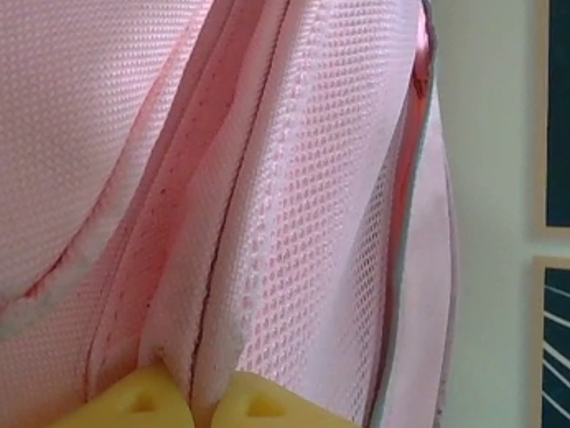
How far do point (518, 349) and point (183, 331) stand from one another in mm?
699

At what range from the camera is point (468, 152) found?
0.738 m

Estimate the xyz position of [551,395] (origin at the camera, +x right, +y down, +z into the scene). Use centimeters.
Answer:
(26.7, 18.3, 71.5)

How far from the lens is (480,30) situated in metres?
0.731

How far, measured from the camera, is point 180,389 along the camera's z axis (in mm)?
84

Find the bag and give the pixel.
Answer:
[0, 101]

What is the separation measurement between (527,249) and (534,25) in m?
0.235

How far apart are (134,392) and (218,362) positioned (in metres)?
0.011

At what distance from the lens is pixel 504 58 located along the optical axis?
0.722m

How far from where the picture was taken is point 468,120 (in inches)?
29.03

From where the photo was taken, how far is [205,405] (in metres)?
0.081

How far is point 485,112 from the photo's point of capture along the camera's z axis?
0.731 m

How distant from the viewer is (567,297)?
27.86 inches

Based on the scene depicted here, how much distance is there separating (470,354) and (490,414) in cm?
6.3

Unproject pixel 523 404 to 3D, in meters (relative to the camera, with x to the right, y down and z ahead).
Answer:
(0.243, 0.195, 0.725)
